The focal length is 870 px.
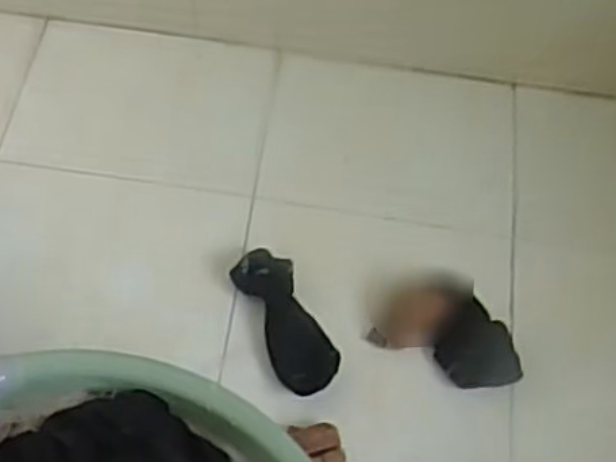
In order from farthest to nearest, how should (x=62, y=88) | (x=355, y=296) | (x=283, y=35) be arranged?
(x=283, y=35), (x=62, y=88), (x=355, y=296)

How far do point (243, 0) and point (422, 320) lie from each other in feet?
1.734

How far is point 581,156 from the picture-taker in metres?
1.096

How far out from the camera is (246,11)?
1200 mm

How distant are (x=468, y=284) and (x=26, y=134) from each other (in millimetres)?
552

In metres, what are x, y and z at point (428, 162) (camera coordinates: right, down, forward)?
(0.147, -0.080, 1.090)

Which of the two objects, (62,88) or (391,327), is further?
(62,88)

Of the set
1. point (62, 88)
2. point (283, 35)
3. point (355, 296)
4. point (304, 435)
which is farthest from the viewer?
point (283, 35)

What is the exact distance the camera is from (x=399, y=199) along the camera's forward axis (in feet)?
3.456

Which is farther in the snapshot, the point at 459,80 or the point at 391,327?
the point at 459,80

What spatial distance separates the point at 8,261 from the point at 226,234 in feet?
0.784

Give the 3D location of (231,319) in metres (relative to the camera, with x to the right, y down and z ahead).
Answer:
(-0.082, 0.096, 0.926)

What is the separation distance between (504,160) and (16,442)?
0.697m

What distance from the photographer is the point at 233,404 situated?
67.2 centimetres

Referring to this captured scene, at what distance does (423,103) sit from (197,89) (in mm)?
290

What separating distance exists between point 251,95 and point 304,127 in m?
0.084

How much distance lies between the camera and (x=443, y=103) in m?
1.159

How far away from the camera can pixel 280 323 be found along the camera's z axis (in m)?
0.909

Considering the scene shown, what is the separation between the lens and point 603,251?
1048 millimetres

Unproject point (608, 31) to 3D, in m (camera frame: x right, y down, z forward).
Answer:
(0.398, -0.260, 1.207)

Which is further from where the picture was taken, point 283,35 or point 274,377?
point 283,35

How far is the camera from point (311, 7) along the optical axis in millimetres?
1219

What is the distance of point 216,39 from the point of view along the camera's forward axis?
1.207 meters
